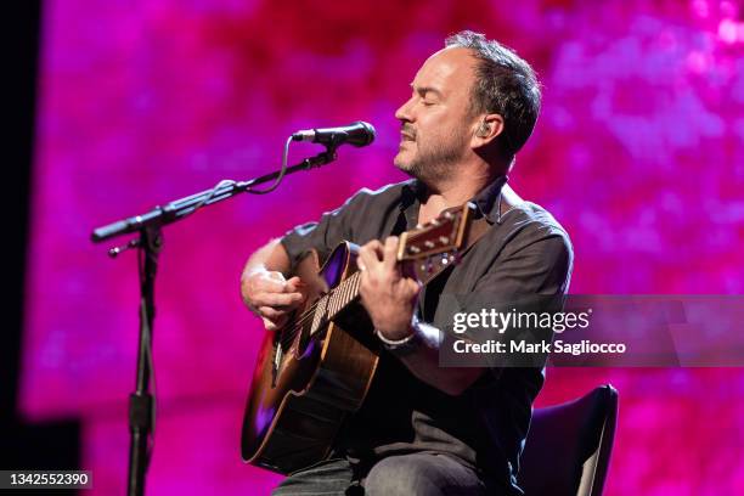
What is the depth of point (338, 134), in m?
5.492
